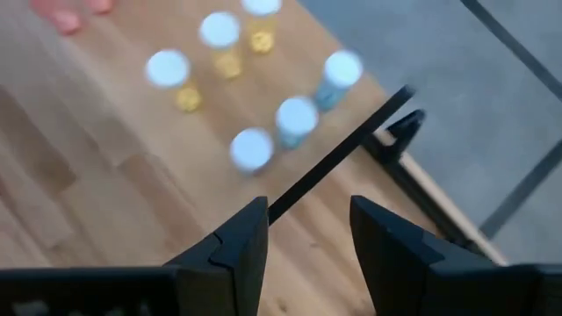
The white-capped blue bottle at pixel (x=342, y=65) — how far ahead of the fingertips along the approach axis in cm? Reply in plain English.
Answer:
In the pointing direction, the distance still to close between the jaws and the white-capped blue bottle at pixel (x=342, y=65) is 11.8 cm.
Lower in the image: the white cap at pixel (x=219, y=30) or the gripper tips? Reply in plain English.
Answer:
The gripper tips are lower in the image.
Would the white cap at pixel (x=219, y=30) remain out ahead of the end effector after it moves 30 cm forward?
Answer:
no
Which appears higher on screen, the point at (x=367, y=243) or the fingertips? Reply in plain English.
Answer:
The fingertips are higher in the image.
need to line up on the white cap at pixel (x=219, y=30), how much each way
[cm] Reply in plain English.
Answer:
Centering the claw on the white cap at pixel (x=219, y=30) means moving it 5.8 cm to the left and 7.1 cm up.
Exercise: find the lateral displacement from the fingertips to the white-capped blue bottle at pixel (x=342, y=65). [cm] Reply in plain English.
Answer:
Relative to the jaws, the side-to-side position of the white-capped blue bottle at pixel (x=342, y=65) is 2.9 cm to the right.
